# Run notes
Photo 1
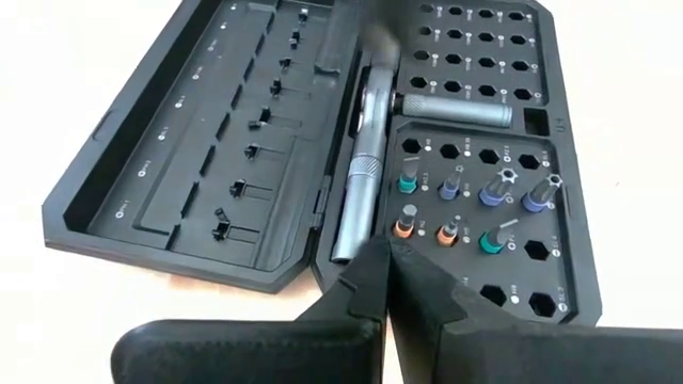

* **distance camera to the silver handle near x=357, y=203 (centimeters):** 12
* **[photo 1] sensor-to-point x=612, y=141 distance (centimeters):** 17
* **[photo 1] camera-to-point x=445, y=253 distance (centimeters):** 12
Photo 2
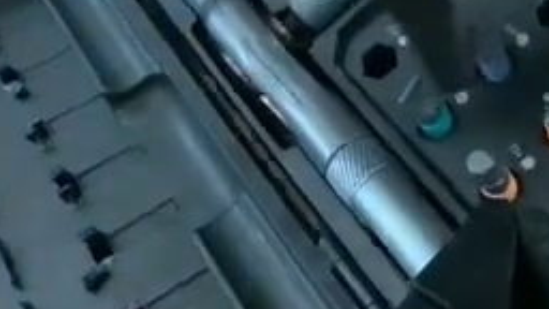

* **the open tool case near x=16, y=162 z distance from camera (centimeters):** 17
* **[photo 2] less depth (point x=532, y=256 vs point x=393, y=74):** point x=532, y=256
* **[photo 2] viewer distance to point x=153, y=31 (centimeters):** 17
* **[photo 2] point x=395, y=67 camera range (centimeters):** 14
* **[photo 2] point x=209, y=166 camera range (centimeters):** 16
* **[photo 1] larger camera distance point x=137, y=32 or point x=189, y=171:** point x=137, y=32
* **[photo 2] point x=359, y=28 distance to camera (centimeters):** 14
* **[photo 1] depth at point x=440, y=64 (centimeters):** 17
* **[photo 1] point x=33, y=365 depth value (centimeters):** 11
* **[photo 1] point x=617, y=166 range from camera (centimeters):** 16
